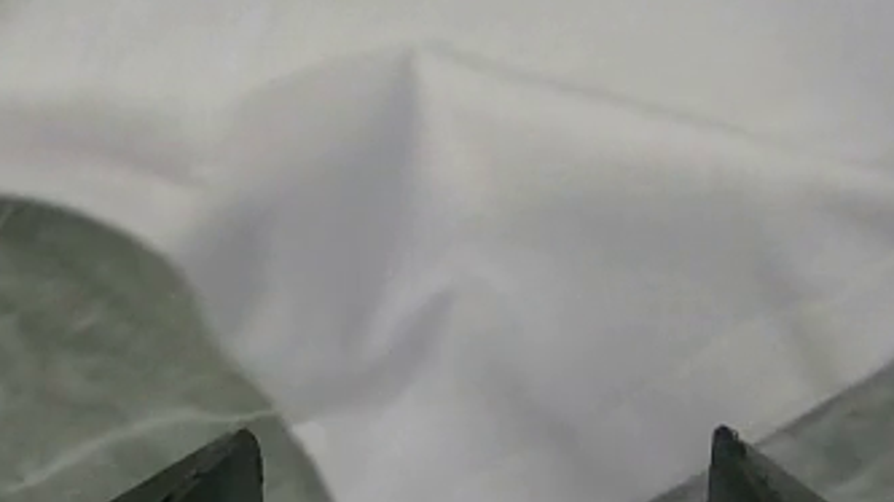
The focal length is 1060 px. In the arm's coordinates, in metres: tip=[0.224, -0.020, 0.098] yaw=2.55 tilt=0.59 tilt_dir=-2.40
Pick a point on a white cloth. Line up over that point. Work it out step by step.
White cloth: at (578, 68)
Spot straight below the gripper: (434, 294)
Gap right in the picture ≈ 0.031 m
Gap up in the picture ≈ 0.049 m
Picture right, in the arm's axes = (cos(yaw), sin(yaw)) = (cos(2.55), sin(2.55)) = (-0.830, 0.558)
Picture up, in the arm's axes = (-sin(yaw), cos(yaw)) = (-0.558, -0.830)
Move = gap right × picture right + gap up × picture up = 0.031 × (-0.830, 0.558) + 0.049 × (-0.558, -0.830) = (-0.053, -0.023) m
Goal = tip + move = (0.224, -0.020) + (-0.053, -0.023) = (0.171, -0.043) m
Distance to move = √((-0.053)² + (-0.023)²) = 0.058 m
Lined up before moving (within 0.02 m)? 0.058 ≥ 0.02, so no
